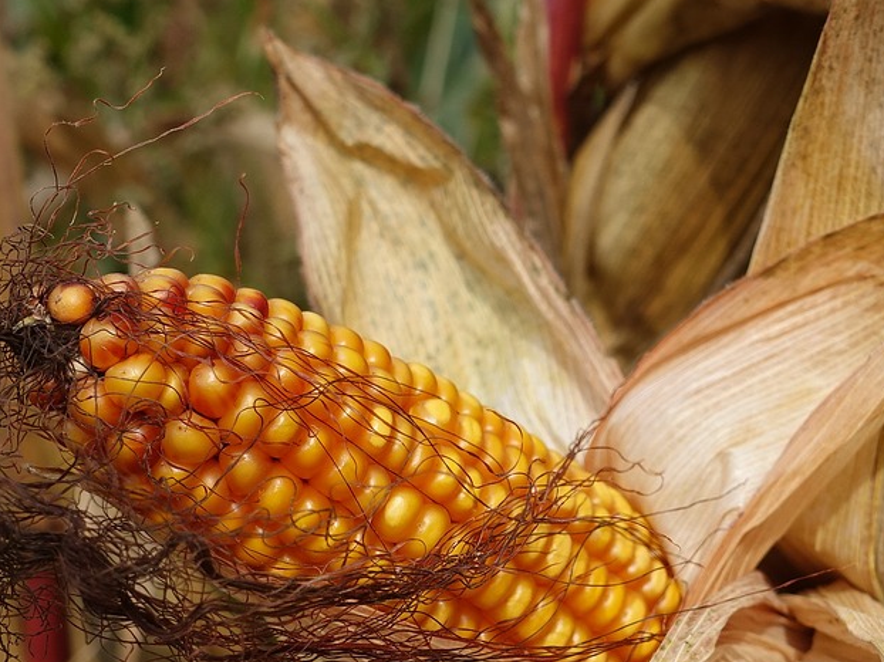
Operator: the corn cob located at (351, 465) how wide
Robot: 4.9 cm
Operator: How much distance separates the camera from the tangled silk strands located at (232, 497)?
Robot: 35.0 cm
